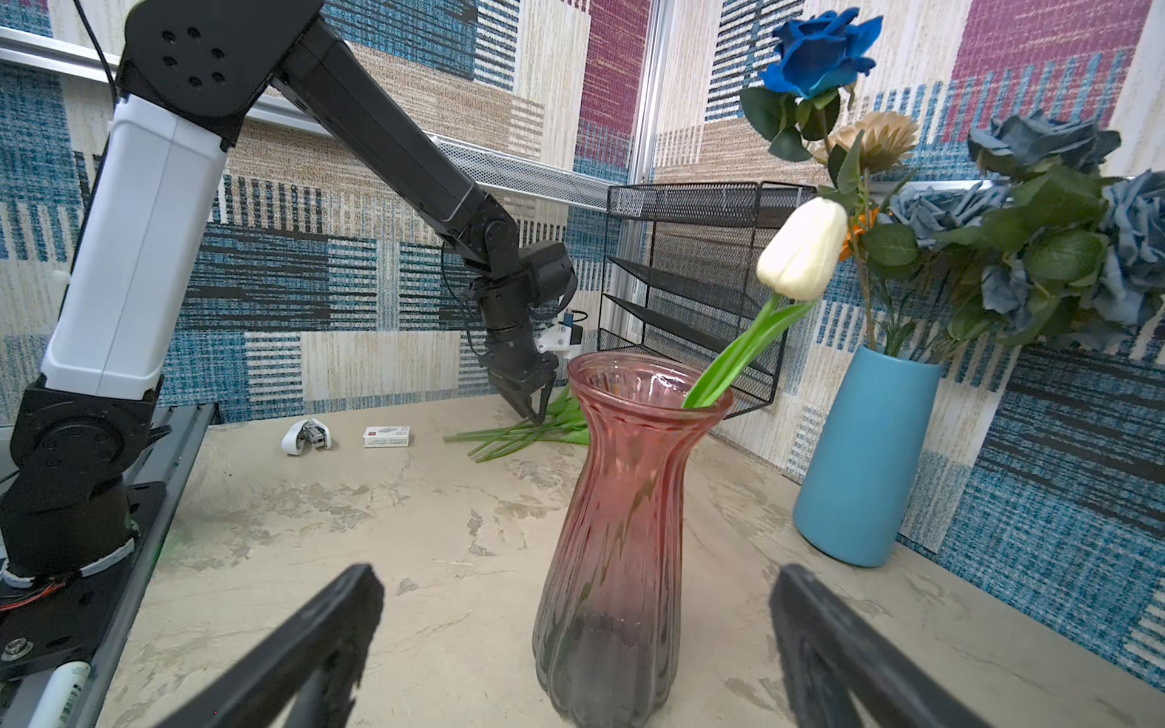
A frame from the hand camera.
Whats the length of the blue vase at (x=863, y=468)
I need it in inches. Tell me briefly.
Answer: 8.2 inches, roughly.
Which is nearer in depth, the blue vase at (x=863, y=468) or the dark vase at (x=608, y=610)? Tell me briefly.
Answer: The dark vase, by the look of it.
Which one is closer to the lens, the small white box or the white tulip, in this image? Answer in a sentence.
Answer: The white tulip sits closer.
